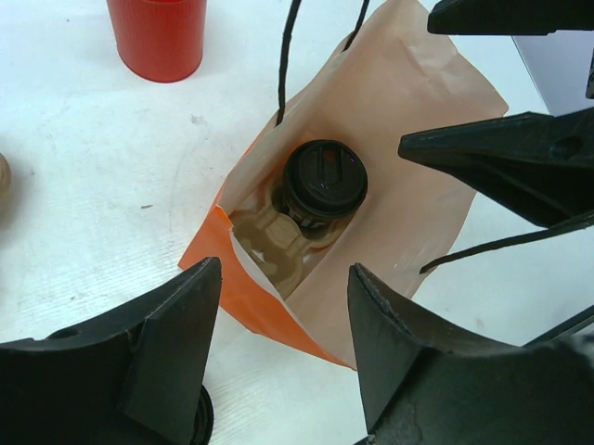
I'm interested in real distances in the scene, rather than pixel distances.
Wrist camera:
- Could you work out the distance between the point at (x=50, y=165) and the point at (x=227, y=398)? Roughly is fine. Say it as you would aloud.
- Three hundred twenty-six millimetres.
- Say the depth of the point at (x=134, y=198). Roughly is fine. Say it as you would aloud.
- Four hundred twenty-two millimetres.
- Checking: how far is the point at (x=517, y=176) from my camera right now? Roughly is fine. Say it as you would aloud.
- One hundred fifty-six millimetres.
- what depth is the point at (x=50, y=165) at
Roughly is fine. Say it as you would aloud.
- Four hundred four millimetres.
- Report the depth value at the point at (x=501, y=259). Roughly is fine. Say it as you would aloud.
- Five hundred fifty-eight millimetres.
- What depth would a depth sensor at the camera report for the point at (x=246, y=243)? Roughly is fine. Say it as you would aloud.
- Four hundred eleven millimetres.
- Compute the norm of the vector from the point at (x=517, y=176) to the point at (x=135, y=72). Roughly is fine. Say it as you would aloud.
- Four hundred fifty-three millimetres.
